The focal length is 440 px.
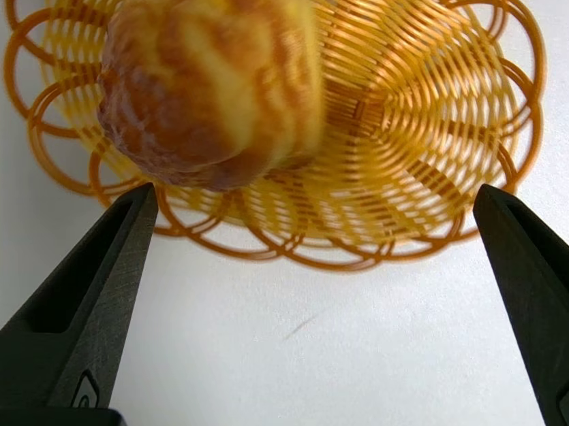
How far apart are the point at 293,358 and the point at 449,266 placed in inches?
3.77

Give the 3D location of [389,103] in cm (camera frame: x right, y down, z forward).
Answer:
(4.4, -4.6, 18.6)

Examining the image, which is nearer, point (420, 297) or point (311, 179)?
point (311, 179)

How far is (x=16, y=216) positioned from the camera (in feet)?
0.689

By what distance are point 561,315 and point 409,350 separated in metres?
0.170

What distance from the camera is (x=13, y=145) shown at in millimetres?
201

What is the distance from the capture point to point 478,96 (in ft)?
0.553

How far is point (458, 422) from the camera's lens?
255 millimetres

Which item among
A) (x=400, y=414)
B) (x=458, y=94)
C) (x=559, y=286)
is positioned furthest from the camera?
(x=400, y=414)

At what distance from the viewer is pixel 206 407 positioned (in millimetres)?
241

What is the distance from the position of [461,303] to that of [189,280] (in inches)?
5.65

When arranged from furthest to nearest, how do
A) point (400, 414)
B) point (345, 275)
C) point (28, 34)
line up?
point (400, 414) → point (345, 275) → point (28, 34)

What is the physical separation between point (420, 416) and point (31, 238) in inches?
9.06

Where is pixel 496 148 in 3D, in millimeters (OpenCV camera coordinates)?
(78, -24, 165)

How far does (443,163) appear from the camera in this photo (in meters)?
0.176

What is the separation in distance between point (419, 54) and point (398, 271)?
0.107m

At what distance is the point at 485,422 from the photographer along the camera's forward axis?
10.12 inches

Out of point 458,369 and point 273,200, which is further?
point 458,369

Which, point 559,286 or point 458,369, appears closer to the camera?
point 559,286

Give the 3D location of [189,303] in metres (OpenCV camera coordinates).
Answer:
(-0.049, 0.047, 0.225)

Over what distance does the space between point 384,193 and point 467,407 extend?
0.507ft

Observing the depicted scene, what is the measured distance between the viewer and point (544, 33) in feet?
0.669

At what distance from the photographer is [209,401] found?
0.789 feet
